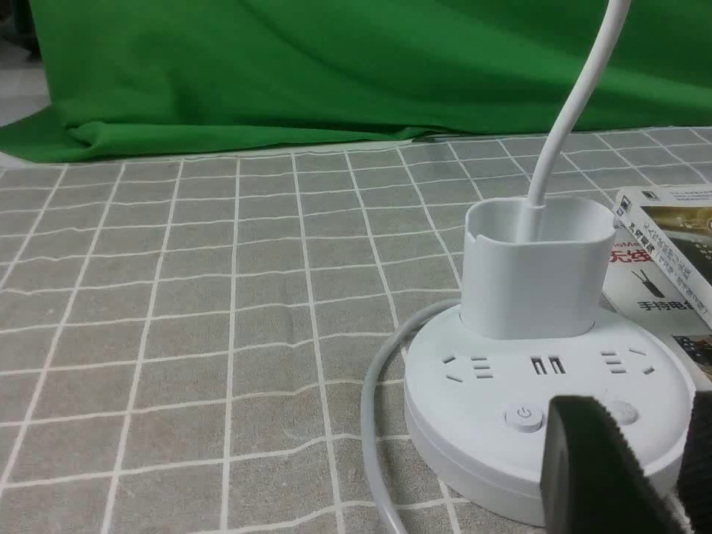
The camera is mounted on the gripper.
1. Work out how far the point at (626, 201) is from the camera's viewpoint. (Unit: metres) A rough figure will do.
It's roughly 0.44 m from the lens.
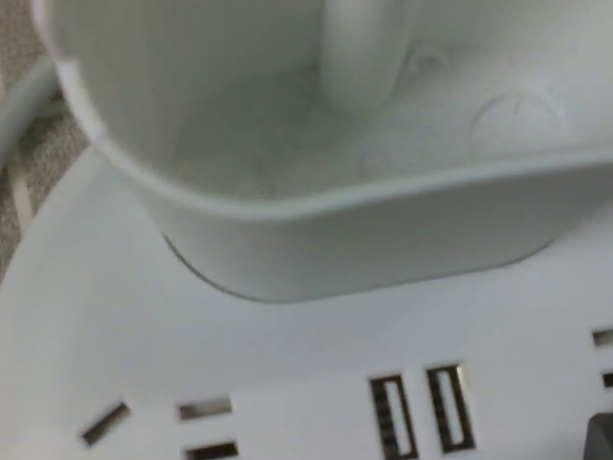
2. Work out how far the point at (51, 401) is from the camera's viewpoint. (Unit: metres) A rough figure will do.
It's roughly 0.13 m from the lens.
